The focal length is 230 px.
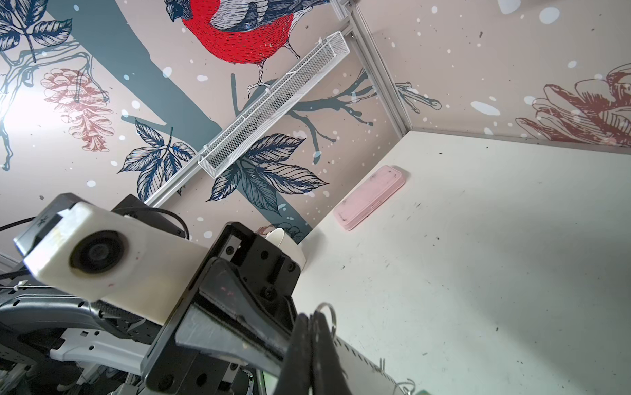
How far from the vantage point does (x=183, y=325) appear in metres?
0.130

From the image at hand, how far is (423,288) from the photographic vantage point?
0.411 metres

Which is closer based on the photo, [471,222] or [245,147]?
[471,222]

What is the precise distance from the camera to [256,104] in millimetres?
597

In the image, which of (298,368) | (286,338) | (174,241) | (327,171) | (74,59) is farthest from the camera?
(327,171)

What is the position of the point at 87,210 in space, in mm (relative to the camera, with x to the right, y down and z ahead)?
(-100, 5, 98)

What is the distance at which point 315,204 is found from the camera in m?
0.789

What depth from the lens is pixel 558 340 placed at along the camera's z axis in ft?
0.921

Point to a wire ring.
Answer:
(330, 316)

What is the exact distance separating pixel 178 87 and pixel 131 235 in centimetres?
57.3

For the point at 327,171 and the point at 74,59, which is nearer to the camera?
the point at 74,59

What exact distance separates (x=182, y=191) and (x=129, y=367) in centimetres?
38.3

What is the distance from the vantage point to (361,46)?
0.662 meters

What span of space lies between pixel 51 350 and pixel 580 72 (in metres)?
0.887

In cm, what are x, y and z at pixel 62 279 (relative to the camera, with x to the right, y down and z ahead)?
(-10.5, 3.1, 9.2)

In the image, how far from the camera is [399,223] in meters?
0.536

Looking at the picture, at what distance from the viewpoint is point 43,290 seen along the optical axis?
264mm

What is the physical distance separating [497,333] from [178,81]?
76.2 cm
